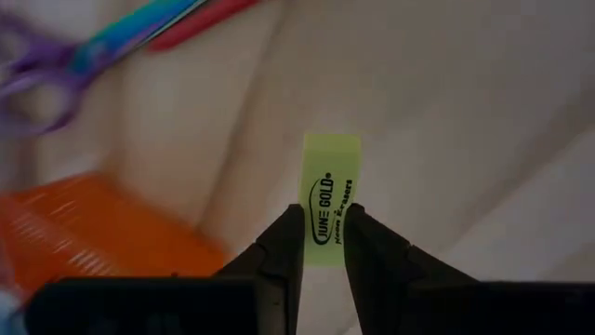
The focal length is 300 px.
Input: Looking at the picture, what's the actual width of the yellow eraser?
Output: That'd be about 0.7 inches.
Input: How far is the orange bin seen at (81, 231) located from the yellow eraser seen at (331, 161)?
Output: Roughly 6.7 inches in a straight line.
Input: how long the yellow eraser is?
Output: I'd say 1.8 inches.
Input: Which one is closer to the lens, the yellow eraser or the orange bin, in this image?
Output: That's the yellow eraser.
